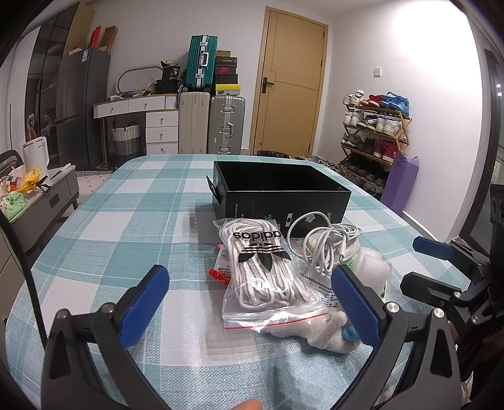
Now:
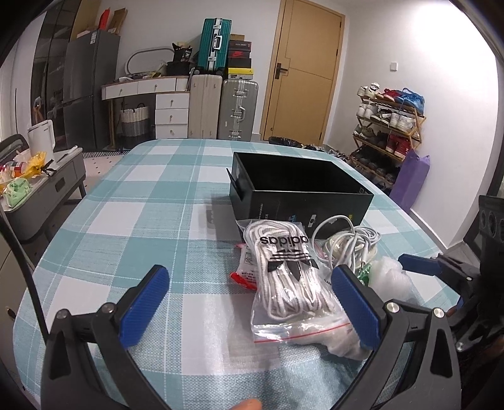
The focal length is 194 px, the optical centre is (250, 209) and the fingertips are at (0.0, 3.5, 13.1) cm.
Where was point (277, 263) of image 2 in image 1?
[248, 255]
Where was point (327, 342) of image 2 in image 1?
[306, 333]
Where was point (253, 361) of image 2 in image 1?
[230, 353]
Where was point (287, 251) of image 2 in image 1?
[259, 244]
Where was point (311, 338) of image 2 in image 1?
[287, 328]
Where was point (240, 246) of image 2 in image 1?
[219, 246]
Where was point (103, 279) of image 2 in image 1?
[92, 278]
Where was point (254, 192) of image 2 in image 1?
[228, 193]
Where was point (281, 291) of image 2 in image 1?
[251, 280]
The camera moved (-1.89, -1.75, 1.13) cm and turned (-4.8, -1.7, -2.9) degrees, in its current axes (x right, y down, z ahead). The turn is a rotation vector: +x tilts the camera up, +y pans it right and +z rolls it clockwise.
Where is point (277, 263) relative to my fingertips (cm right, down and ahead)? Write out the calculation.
Match in image 1: (248, 255)
Lens distortion: small
With the camera's turn undone = (248, 255) rotated by (4.8, 1.7, 2.9) degrees = (252, 238)
Shift in x = 252 - 277 = -25 px
Pixels from centre = 252 - 250 = 2 px
Depth = (focal length * move right - pixels from centre * move ahead) / shift = (194 * (-1.89) - 2 * 1.13) / (-25) = (-366.66 - 2.26) / (-25) = -368.92 / (-25) = 14.8 cm
Right of the camera ≈ 2.1 cm
Down from the camera ≈ 4.3 cm
From the fingertips = (right, down, depth) - fingertips = (2.1, 4.3, 14.8) - (0.0, 3.5, 13.1) = (2.1, 0.8, 1.7) cm
Would closing now pinch that exact spot? maybe
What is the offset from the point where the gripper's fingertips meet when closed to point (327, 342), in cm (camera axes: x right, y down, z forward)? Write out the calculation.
Match in image 1: (306, 333)
Lens distortion: too large to triangulate
Estimated depth ≈ 11.8 cm
Right of the camera ≈ 6.0 cm
Down from the camera ≈ 10.4 cm
From the fingertips = (right, down, depth) - fingertips = (6.0, 10.4, 11.8) - (0.0, 3.5, 13.1) = (6.0, 6.9, -1.3) cm
Would closing now pinch that exact spot? no
